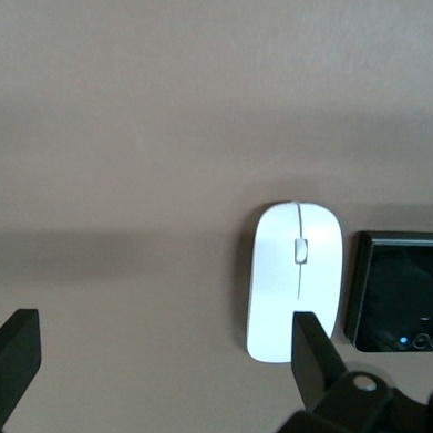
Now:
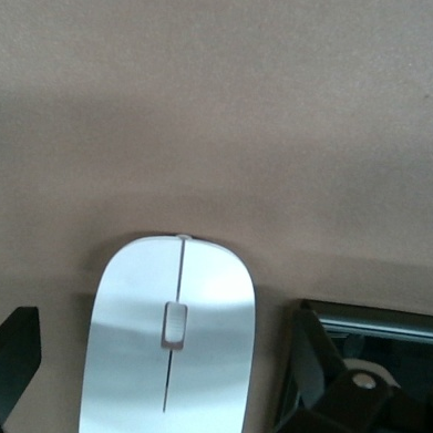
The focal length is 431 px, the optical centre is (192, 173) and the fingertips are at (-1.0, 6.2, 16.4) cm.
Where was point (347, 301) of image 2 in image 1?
[385, 229]
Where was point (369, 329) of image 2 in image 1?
[400, 242]
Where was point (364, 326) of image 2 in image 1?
[397, 240]
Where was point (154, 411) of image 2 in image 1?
[293, 299]
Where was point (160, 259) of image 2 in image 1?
[287, 216]
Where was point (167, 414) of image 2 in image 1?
[300, 300]
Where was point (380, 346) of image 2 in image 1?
[407, 250]
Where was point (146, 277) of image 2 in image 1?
[282, 227]
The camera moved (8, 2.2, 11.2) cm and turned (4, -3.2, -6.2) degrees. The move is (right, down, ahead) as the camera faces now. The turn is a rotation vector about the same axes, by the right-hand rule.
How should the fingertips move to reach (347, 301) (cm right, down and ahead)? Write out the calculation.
Match in image 1: (385, 229)
Lens distortion: small
With the camera's turn undone = (385, 229) rotated by (-4, 3.2, 6.2) degrees = (408, 285)
Shift in x = 408 − 347 = 61 px
Pixels from centre = 408 − 192 = 216 px
Depth = (focal length × move right − pixels from centre × move ahead) / shift = (431 × 8 − 216 × 11.2) / 61 = (3448 − 2419.2) / 61 = 1028.8 / 61 = 16.9 cm
Right of the camera = (x − centre x) × depth / focal length = (347 − 192) × 16.9 / 431 = 6.1 cm
Down from the camera = (y − centre y) × depth / focal length = (301 − 173) × 16.9 / 431 = 5.0 cm
From the fingertips = (right, down, depth) − fingertips = (6.1, 5.0, 16.9) − (-1.0, 6.2, 16.4) = (7.1, -1.2, 0.5) cm
Between the fingers? no
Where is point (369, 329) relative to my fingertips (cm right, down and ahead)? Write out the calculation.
Match in image 1: (400, 242)
Lens distortion: small
With the camera's turn undone = (400, 242) rotated by (-4, 3.2, 6.2) degrees = (423, 300)
Shift in x = 423 − 369 = 54 px
Pixels from centre = 423 − 192 = 231 px
Depth = (focal length × move right − pixels from centre × move ahead) / shift = (431 × 8 − 231 × 11.2) / 54 = (3448 − 2587.2) / 54 = 860.8 / 54 = 15.9 cm
Right of the camera = (x − centre x) × depth / focal length = (369 − 192) × 15.9 / 431 = 6.5 cm
Down from the camera = (y − centre y) × depth / focal length = (329 − 173) × 15.9 / 431 = 5.8 cm
From the fingertips = (right, down, depth) − fingertips = (6.5, 5.8, 15.9) − (-1.0, 6.2, 16.4) = (7.5, -0.4, -0.5) cm
Between the fingers? no
